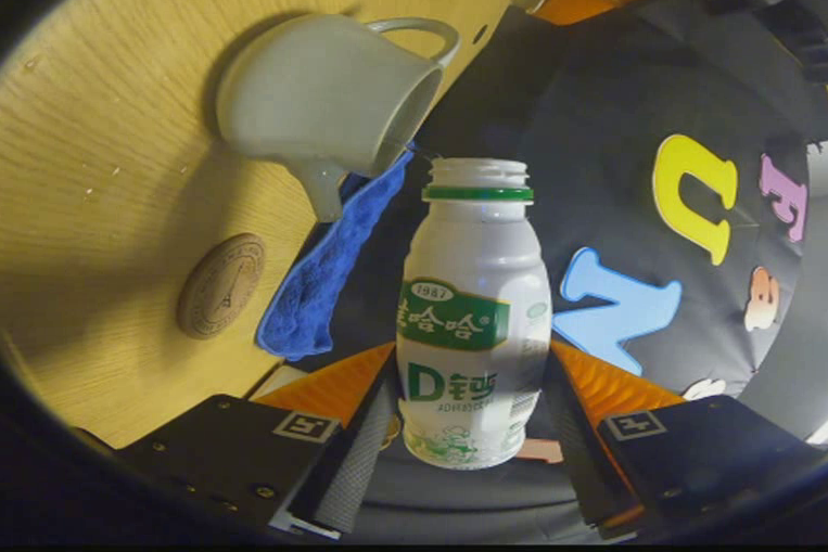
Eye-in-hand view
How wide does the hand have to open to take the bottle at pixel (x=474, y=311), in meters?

Around 0.055 meters, I'd say.

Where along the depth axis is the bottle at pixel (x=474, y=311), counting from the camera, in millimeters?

Approximately 101 millimeters.

